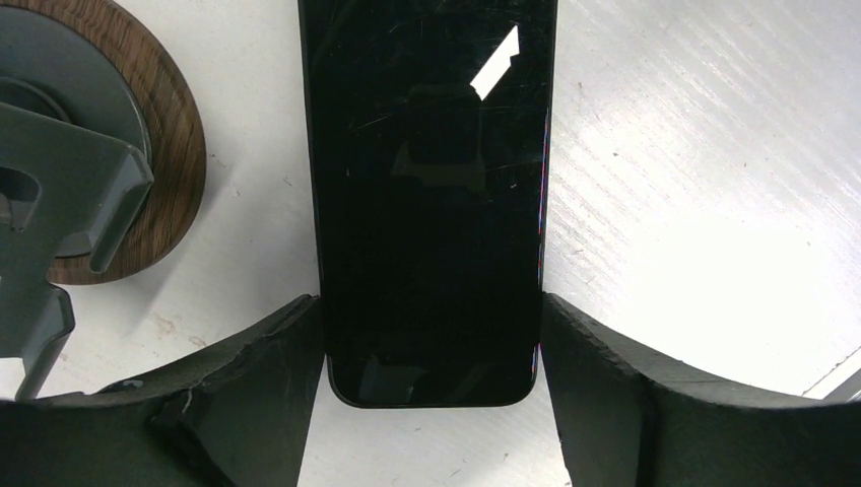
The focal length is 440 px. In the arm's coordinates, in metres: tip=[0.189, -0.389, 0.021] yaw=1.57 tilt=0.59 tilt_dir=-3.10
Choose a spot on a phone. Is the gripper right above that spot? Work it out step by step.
Phone: at (428, 70)
Going straight down, the gripper lands at: (431, 302)
Error right in the picture ~ -0.001 m
Error up in the picture ~ 0.073 m
Picture right, in the arm's axes = (cos(yaw), sin(yaw)) = (cos(1.57), sin(1.57)) = (0.001, 1.000)
Picture up, in the arm's axes = (-sin(yaw), cos(yaw)) = (-1.000, 0.001)
Move = error right * picture right + error up * picture up = -0.001 * (0.001, 1.000) + 0.073 * (-1.000, 0.001) = (-0.073, -0.001) m
Goal = tip + move = (0.189, -0.389) + (-0.073, -0.001) = (0.116, -0.390) m
Length of the move = sqrt((-0.073)**2 + (-0.001)**2) = 0.073 m
Lined up (within 0.02 m)? 0.073 >= 0.02, so no
